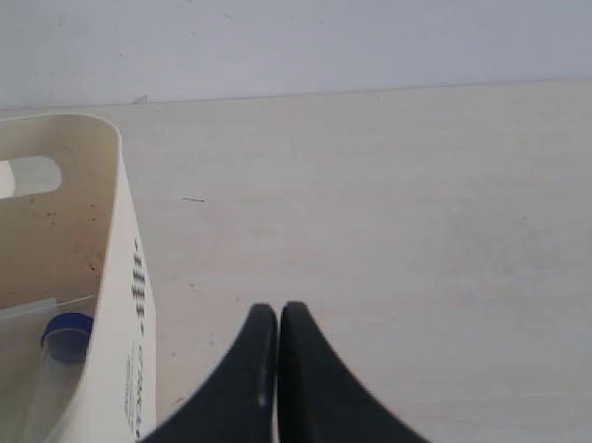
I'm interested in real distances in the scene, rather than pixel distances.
(1) What's the length of the vector from the point at (x=123, y=357) to the point at (x=25, y=168)?
Solution: 41.3 centimeters
(2) Guess how far the point at (x=25, y=168) is from the lens.
Solution: 54.4 centimeters
(3) Roughly how far is the point at (x=365, y=280) from the point at (x=261, y=150) in the actual scene?
Solution: 22.5 centimeters
(4) What depth would a depth sensor at the camera report for the point at (x=123, y=357)?
Solution: 21.6 centimeters
